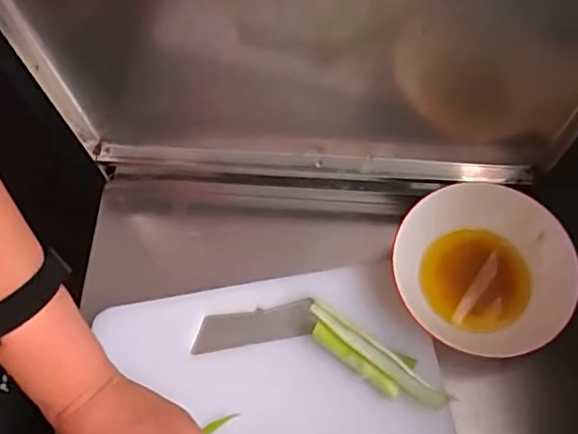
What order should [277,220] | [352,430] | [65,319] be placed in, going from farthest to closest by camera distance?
[277,220] > [352,430] > [65,319]

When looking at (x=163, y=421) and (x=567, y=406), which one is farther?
(x=567, y=406)

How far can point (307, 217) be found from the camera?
0.628m

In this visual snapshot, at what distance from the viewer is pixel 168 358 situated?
51.6cm

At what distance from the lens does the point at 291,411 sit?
51.1cm

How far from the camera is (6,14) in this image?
1.227 ft

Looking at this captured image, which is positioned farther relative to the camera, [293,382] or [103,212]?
[103,212]

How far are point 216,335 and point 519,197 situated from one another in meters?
0.298

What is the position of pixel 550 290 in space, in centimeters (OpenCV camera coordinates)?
(23.0, 6.4, 50.5)

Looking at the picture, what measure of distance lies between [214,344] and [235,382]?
3.8cm

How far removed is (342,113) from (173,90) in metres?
0.232

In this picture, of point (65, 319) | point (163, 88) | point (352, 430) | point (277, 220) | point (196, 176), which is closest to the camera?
point (65, 319)

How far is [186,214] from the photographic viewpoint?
2.073 ft

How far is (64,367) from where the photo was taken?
40.3 cm

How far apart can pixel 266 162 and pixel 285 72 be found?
0.183m

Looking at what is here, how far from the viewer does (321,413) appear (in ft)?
1.667

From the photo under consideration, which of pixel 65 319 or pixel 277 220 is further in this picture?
pixel 277 220

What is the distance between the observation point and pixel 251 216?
2.044 feet

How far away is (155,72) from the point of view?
0.771m

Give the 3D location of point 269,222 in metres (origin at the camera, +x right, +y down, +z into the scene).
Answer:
(-0.021, 0.006, 0.639)

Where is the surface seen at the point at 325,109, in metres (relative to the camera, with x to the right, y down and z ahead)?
(0.045, -0.130, 0.711)

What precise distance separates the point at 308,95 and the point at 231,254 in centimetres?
21.1

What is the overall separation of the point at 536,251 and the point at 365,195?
166 millimetres
